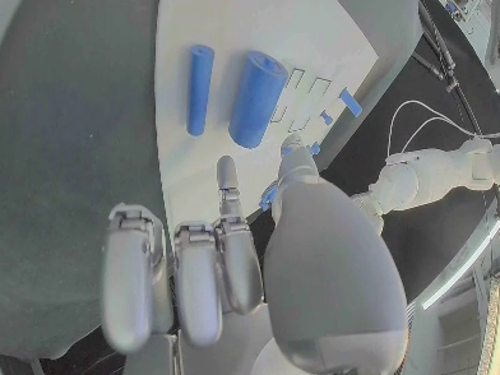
Straight-line distance, the thick blue cylinder at (257, 98) to the thin blue cylinder at (200, 89): 3.9 cm.
Looking at the thin blue cylinder at (200, 89) and the thick blue cylinder at (257, 98), what sits nearer the lens is the thin blue cylinder.
To fit around the thick blue cylinder at (257, 98), the fingers should spread 3.0 cm.
